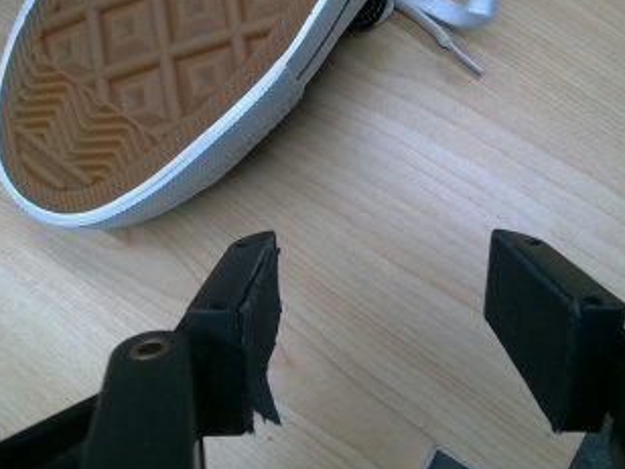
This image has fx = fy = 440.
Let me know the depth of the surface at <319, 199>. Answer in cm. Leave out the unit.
18.0

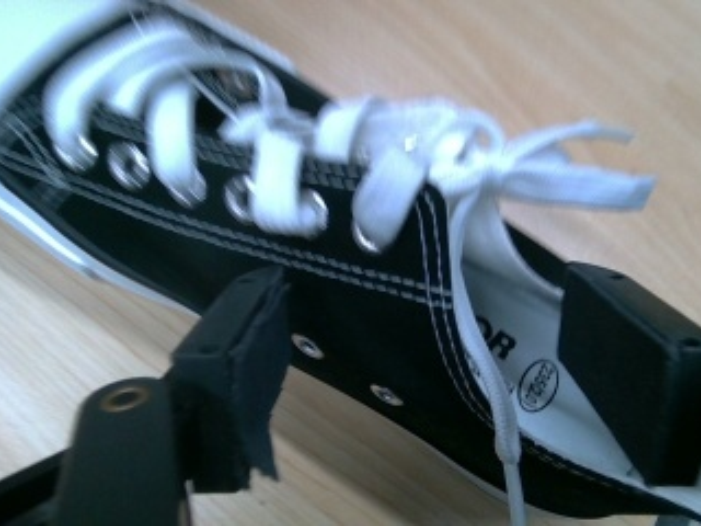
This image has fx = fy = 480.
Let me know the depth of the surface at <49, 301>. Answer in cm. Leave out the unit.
15.8

